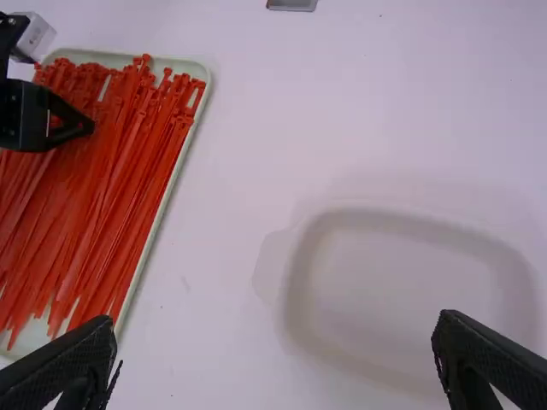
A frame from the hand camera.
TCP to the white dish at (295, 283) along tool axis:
0.166 m
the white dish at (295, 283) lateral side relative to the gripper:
right
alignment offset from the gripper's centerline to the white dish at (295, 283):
0.017 m to the right; 0.114 m down
